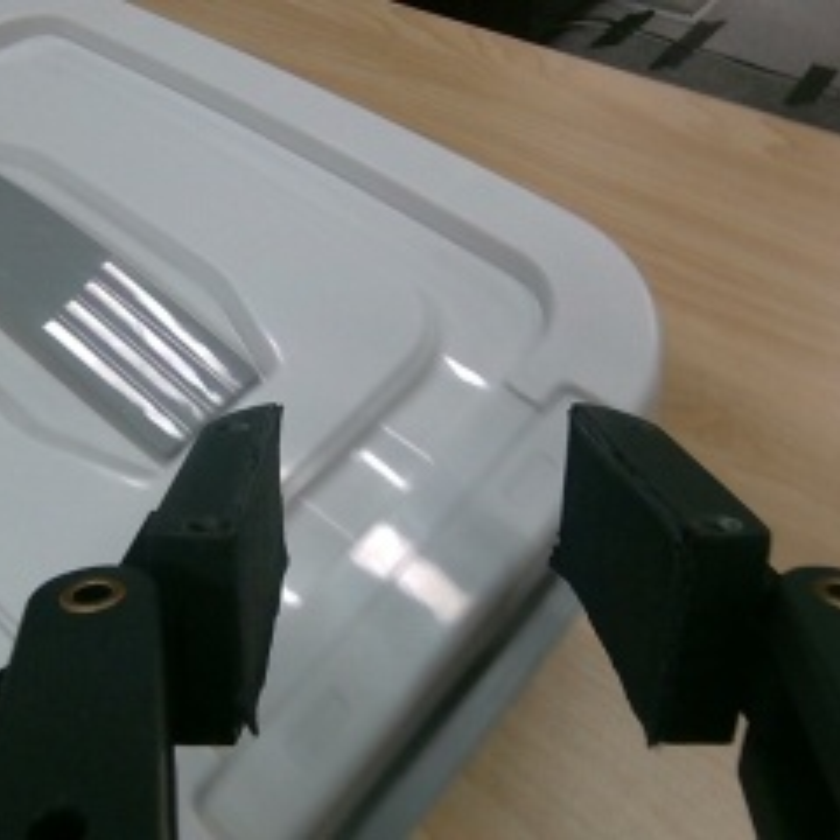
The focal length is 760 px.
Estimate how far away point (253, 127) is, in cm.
28.9
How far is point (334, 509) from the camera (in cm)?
19.5
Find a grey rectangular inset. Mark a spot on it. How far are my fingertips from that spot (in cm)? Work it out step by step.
Where the fingertips would meet: at (422, 463), depth ≈ 11.2 cm
Grey rectangular inset: at (26, 257), depth ≈ 26.5 cm
Forward = object depth − fingertip depth = 26.5 − 11.2 = 15.3 cm
Right of the fingertips ≈ -12.6 cm
Down from the fingertips ≈ -6.3 cm
Distance = √(forward² + right² + down²) = √(15.3² + (-12.6)² + (-6.3)²) = 20.8 cm
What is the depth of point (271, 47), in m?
0.472
